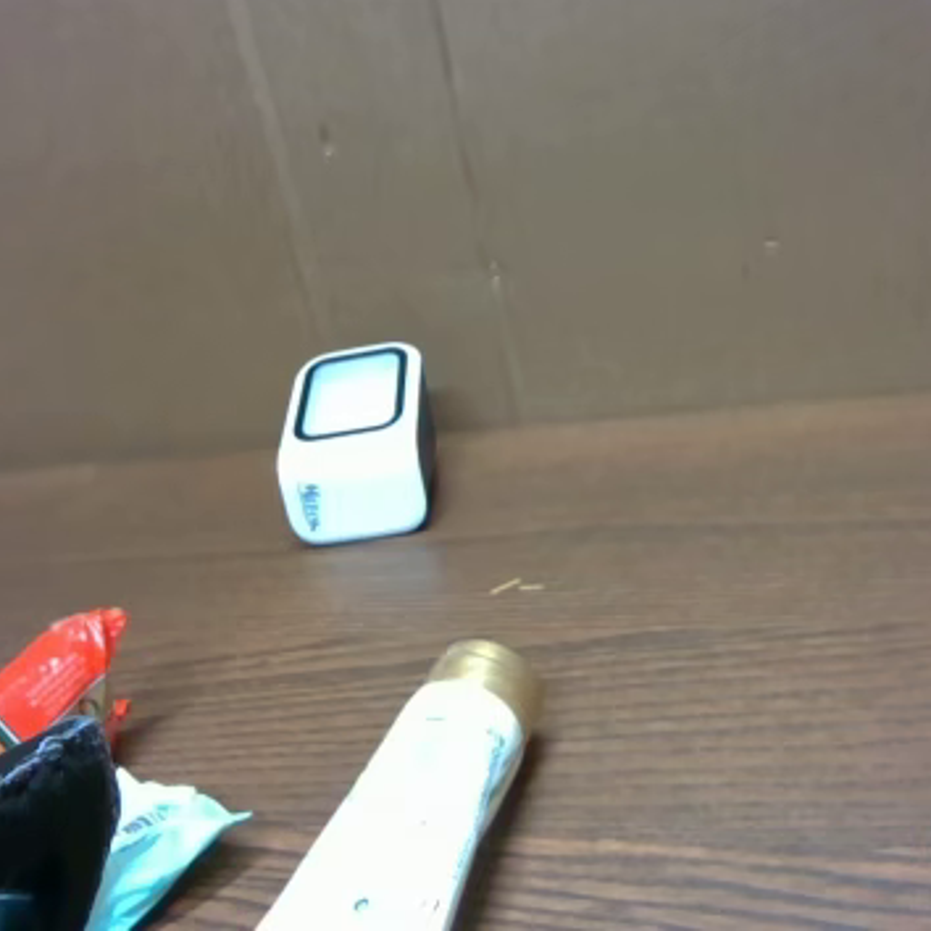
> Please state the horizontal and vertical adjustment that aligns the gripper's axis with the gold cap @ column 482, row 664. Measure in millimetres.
left 18 mm, then down 146 mm
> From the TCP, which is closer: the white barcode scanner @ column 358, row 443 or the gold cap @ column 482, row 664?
the gold cap
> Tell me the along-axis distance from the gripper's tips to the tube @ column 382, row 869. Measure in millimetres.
118 mm
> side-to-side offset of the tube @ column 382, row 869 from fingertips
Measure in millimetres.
left 45 mm
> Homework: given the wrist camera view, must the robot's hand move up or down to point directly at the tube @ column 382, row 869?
down
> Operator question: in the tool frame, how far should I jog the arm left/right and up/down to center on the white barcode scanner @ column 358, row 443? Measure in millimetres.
left 104 mm, then down 140 mm
